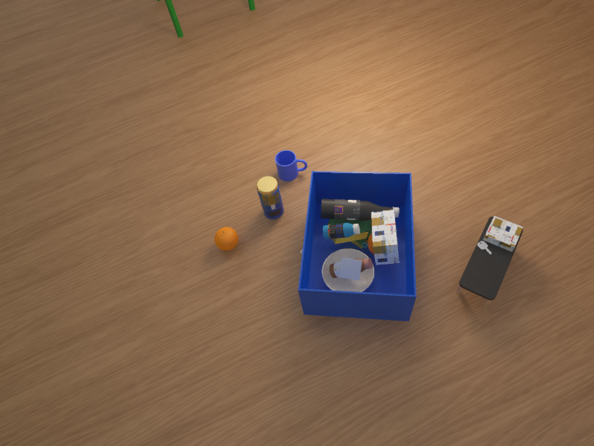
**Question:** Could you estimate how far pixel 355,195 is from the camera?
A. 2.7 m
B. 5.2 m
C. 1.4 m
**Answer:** C

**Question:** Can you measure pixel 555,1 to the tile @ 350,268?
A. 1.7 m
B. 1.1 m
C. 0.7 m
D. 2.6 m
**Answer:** A

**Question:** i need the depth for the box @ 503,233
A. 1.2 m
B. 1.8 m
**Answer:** A

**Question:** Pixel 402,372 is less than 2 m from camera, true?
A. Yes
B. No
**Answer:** A

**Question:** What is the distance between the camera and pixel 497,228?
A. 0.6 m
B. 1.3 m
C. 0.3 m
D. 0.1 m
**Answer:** B

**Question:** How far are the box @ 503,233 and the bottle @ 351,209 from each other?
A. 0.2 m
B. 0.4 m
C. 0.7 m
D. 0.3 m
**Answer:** B

